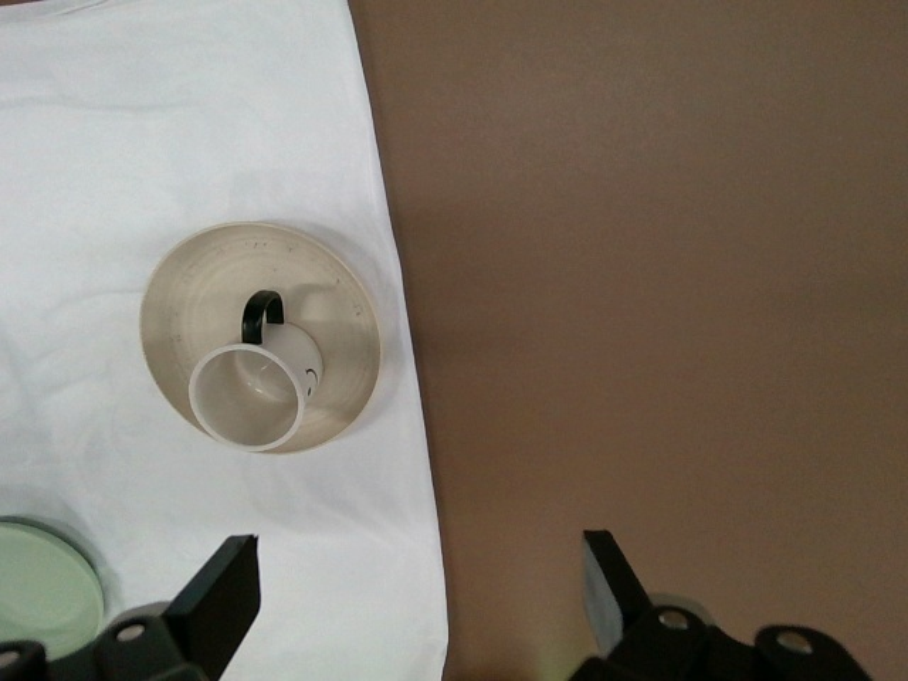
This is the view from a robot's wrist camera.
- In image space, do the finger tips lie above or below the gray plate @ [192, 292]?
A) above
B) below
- B
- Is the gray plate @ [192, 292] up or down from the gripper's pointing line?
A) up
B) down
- A
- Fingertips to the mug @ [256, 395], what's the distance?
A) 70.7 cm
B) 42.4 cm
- B
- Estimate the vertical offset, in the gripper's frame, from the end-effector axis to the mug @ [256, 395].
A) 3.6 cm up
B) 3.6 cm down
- B
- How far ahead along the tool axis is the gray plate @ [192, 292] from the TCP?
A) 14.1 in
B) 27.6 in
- A
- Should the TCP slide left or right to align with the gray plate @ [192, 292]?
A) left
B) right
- A
